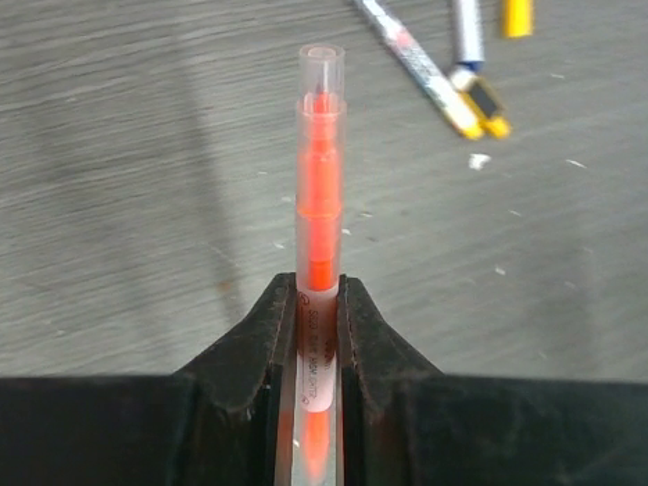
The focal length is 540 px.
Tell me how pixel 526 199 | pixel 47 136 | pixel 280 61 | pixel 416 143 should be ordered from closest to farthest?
pixel 47 136 → pixel 280 61 → pixel 416 143 → pixel 526 199

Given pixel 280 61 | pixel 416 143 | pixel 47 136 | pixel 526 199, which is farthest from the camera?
pixel 526 199

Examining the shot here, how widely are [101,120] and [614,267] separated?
0.29 metres

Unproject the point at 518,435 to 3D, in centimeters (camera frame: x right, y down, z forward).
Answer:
(1.2, 1.2, 3.3)

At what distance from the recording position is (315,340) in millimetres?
132

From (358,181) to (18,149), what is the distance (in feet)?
0.50

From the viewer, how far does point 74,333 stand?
0.787ft

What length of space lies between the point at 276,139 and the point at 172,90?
5.1 centimetres

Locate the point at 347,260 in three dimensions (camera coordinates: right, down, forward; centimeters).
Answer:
(1.2, 0.9, 27.5)

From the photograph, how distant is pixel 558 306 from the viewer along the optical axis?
0.32 metres

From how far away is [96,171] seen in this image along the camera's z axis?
0.23 m

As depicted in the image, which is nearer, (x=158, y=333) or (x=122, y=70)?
(x=122, y=70)

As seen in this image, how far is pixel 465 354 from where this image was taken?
30.4 cm

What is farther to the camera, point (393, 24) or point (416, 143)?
point (416, 143)

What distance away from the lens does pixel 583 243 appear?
318mm

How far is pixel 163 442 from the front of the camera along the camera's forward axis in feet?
0.12

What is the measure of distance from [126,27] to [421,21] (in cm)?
14.1

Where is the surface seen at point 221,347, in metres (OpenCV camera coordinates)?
(-0.018, 0.018, 0.095)

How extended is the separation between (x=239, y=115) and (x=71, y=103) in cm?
7.1

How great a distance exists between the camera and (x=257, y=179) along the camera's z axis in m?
0.26

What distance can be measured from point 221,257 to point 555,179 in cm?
19.1

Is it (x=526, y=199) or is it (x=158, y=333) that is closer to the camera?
(x=158, y=333)

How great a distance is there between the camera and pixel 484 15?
27.9 centimetres
